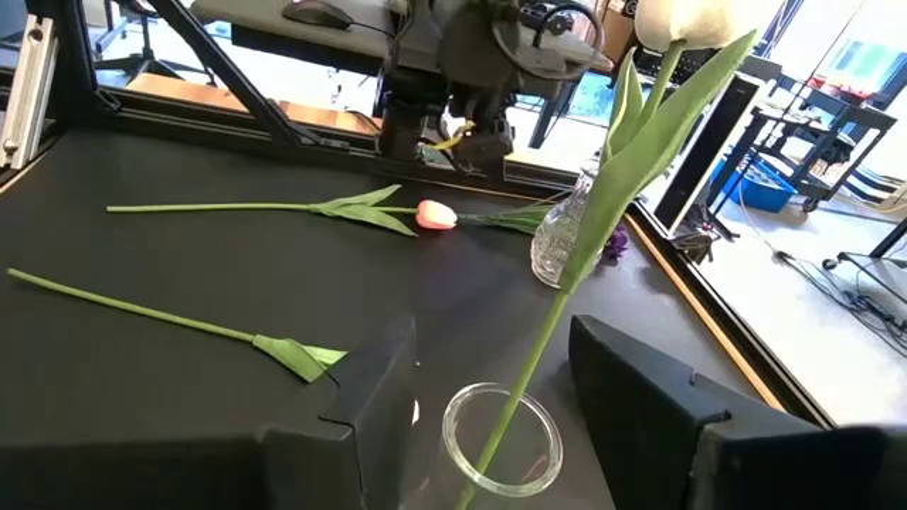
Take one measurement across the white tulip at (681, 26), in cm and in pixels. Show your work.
Actual span ≈ 3.8 cm
Opposite edges: (634, 26), (757, 26)
Span in pixels = 757 − 634 = 123 px
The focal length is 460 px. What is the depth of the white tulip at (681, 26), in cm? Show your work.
Depth = focal length × actual span / span in pixels = 460 × 3.8 / 123 = 14.2 cm
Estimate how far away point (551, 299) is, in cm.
48.2
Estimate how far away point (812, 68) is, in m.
3.562
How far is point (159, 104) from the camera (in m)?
0.553
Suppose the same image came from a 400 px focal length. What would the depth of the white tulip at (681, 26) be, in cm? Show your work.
Depth = focal length × actual span / span in pixels = 400 × 3.8 / 123 = 12.4 cm
